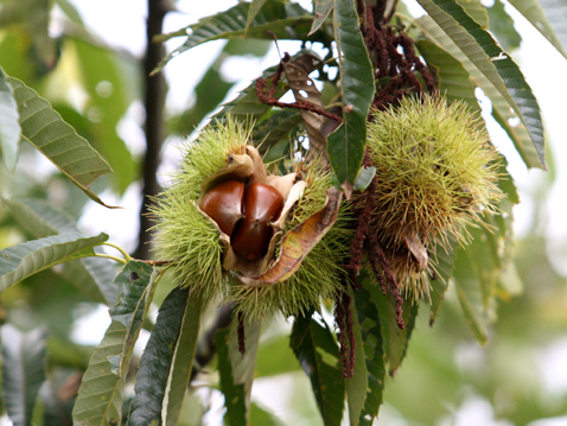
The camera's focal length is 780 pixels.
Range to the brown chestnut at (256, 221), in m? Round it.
approximately 0.32 m
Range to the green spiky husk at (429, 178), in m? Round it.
approximately 0.31 m
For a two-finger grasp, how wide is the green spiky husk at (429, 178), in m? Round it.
approximately 0.05 m
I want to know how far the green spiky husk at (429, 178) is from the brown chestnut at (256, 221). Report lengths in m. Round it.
approximately 0.07 m
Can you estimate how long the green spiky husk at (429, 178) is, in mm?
approximately 81 mm
